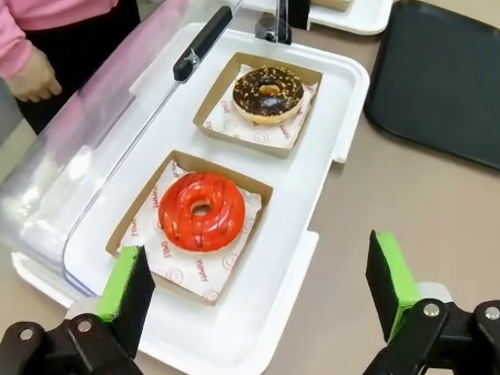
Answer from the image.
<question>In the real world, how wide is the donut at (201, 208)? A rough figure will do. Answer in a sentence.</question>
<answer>The real width of the donut at (201, 208) is roughly 90 mm.</answer>
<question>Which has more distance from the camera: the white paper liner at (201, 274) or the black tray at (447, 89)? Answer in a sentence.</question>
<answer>When the black tray at (447, 89) and the white paper liner at (201, 274) are compared by camera distance, the farther is the black tray.</answer>
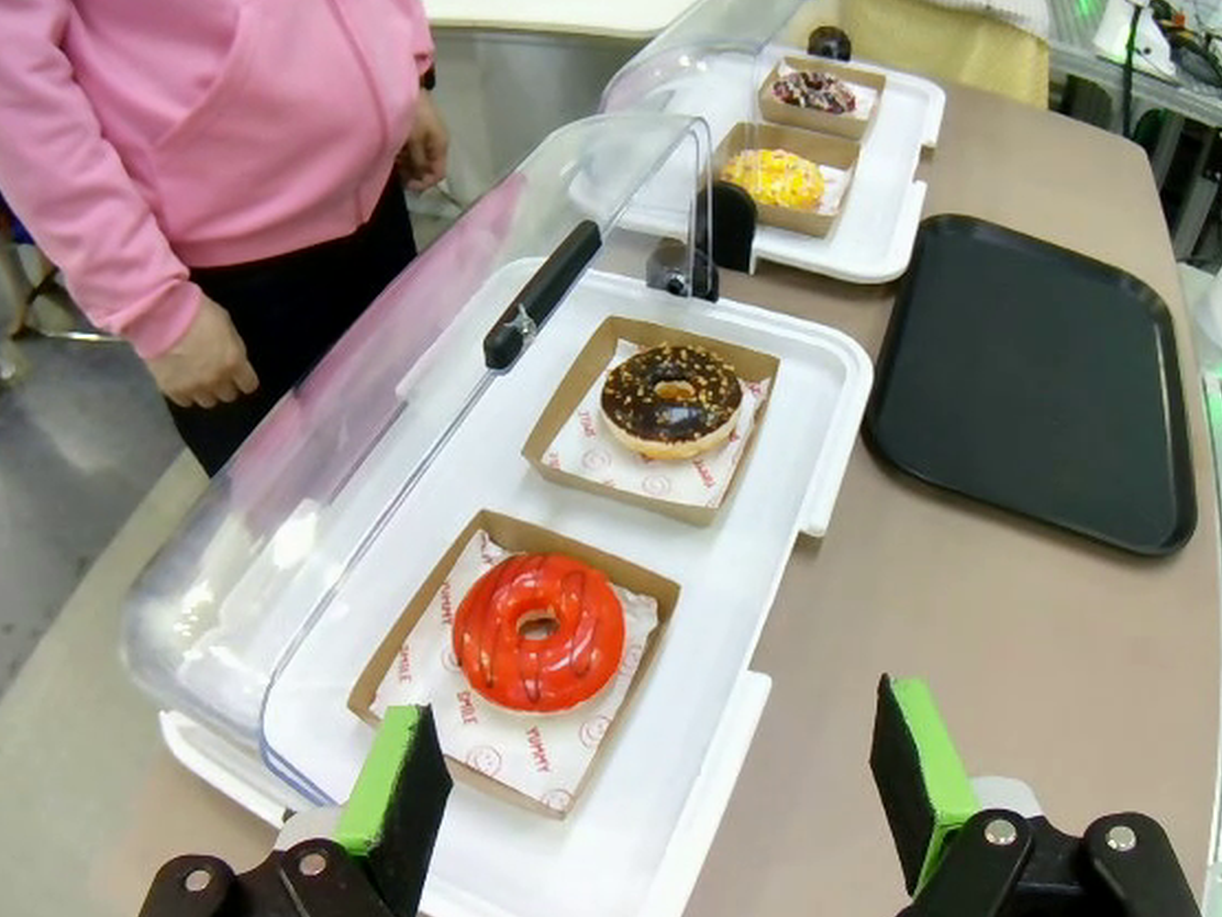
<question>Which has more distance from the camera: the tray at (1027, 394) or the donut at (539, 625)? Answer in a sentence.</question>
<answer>When the donut at (539, 625) and the tray at (1027, 394) are compared by camera distance, the farther is the tray.</answer>
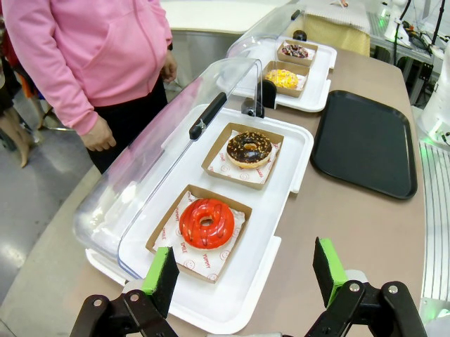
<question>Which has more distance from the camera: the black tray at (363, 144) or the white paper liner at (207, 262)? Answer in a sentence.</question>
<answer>When the white paper liner at (207, 262) and the black tray at (363, 144) are compared by camera distance, the farther is the black tray.</answer>
